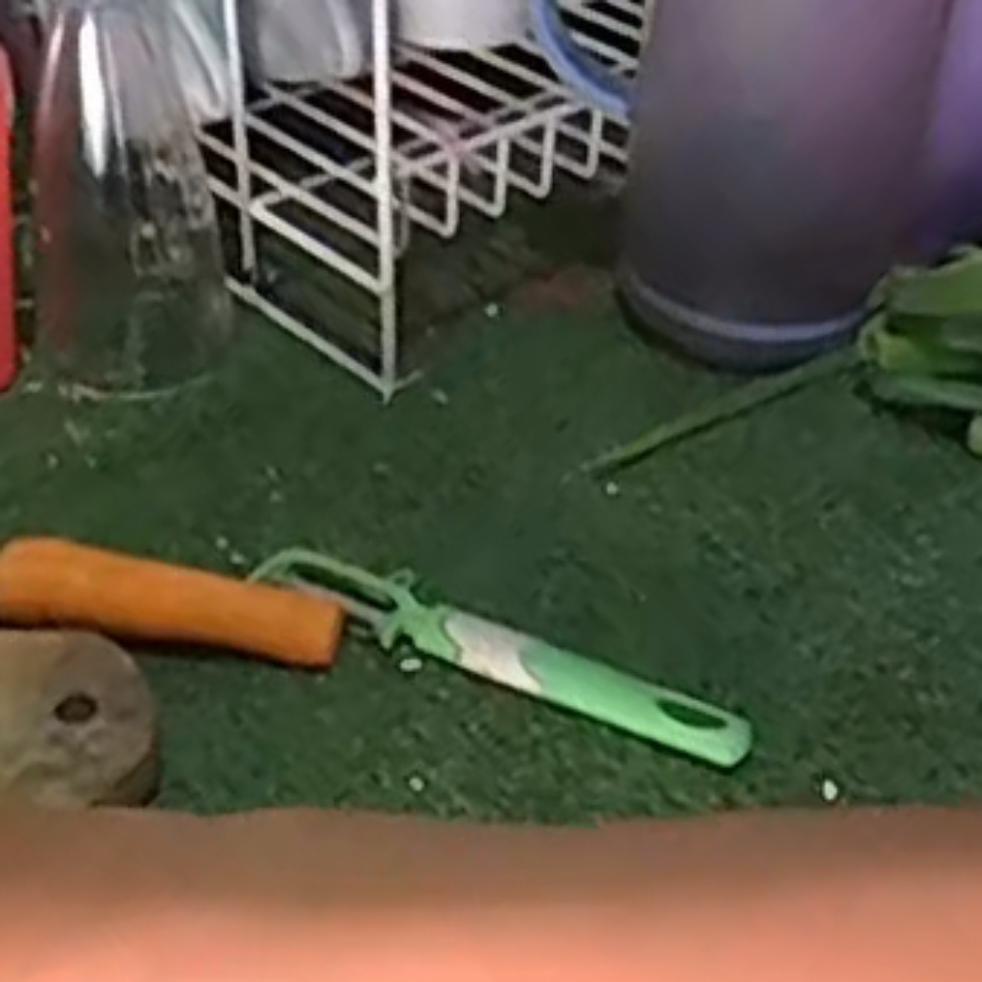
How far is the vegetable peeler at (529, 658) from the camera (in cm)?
52.3
